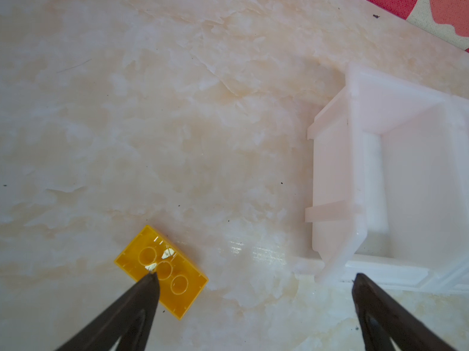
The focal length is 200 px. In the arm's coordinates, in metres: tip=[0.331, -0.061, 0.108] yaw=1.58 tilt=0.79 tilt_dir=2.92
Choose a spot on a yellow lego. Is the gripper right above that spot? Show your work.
Yellow lego: pixel (151, 253)
Where the gripper would land: (229, 260)
Offset right in the image ≈ -0.064 m
Offset up in the image ≈ 0.009 m
Image right, in the arm's axes = (cos(yaw), sin(yaw)) = (cos(1.58), sin(1.58)) = (-0.009, 1.000)
Image up, in the arm's axes = (-sin(yaw), cos(yaw)) = (-1.000, -0.009)
Move = offset right × image right + offset up × image up = -0.064 × (-0.009, 1.000) + 0.009 × (-1.000, -0.009) = (-0.008, -0.064) m
Goal = tip + move = (0.331, -0.061) + (-0.008, -0.064) = (0.323, -0.125) m
Length of the move = √((-0.008)² + (-0.064)²) = 0.064 m
Lined up (within 0.02 m)? 0.064 ≥ 0.02, so no
